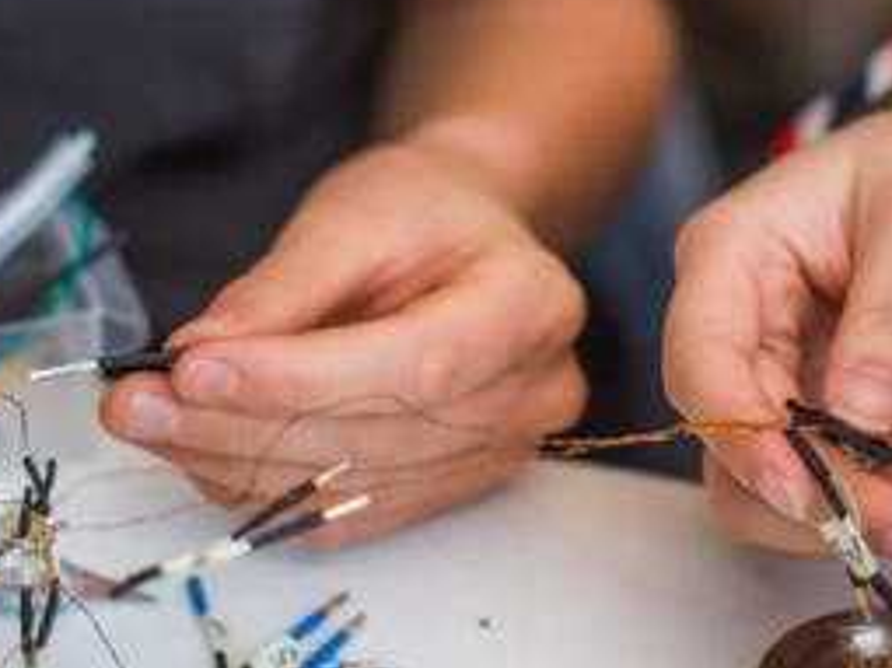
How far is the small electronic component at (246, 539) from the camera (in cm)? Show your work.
Edges: (105, 595), (344, 474)
Actual size ≈ 8.0 cm
Size in the image = sqrt((344 - 105)^2 + (595 - 474)^2) = 268 px
Focal length ≈ 2440 px
Depth = focal length * actual size / size in the image = 2440 * 8.0 / 268 = 72.8 cm
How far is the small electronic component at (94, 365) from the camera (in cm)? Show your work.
Edges: (31, 380), (175, 357)
Actual size ≈ 4.4 cm
Size in the image = sqrt((175 - 31)^2 + (380 - 357)^2) = 146 px
Depth = focal length * actual size / size in the image = 2440 * 4.4 / 146 = 73.5 cm
